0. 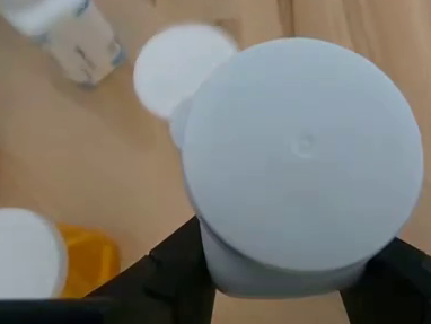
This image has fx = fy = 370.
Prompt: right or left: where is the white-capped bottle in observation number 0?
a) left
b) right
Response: b) right

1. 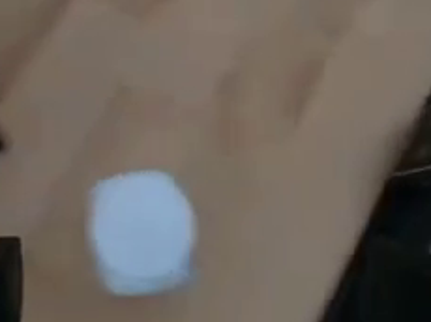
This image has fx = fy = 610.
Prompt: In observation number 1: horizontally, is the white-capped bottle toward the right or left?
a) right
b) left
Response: b) left

